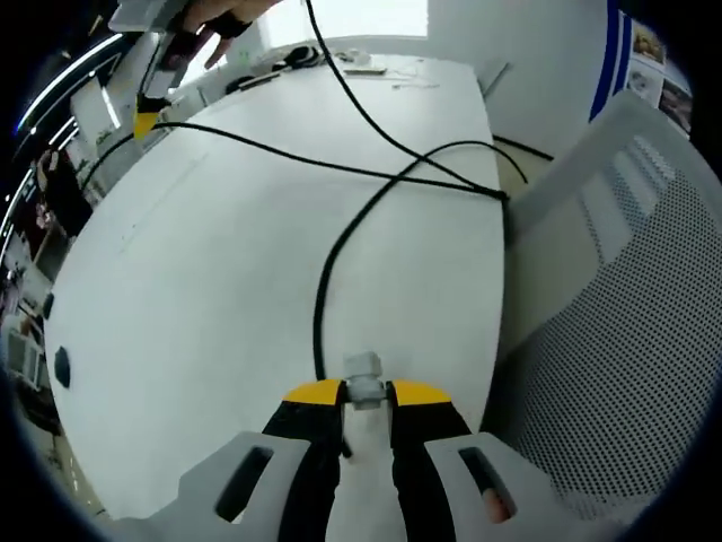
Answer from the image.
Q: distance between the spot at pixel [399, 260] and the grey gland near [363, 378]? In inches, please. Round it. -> ~5 in
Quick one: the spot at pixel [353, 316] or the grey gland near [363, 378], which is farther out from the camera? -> the spot at pixel [353, 316]
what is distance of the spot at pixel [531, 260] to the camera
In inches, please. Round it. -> ~8 in
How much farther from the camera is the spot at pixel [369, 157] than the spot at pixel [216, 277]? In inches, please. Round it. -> ~4 in
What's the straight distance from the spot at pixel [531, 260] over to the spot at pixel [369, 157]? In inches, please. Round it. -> ~10 in
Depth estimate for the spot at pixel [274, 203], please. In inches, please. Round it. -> ~11 in
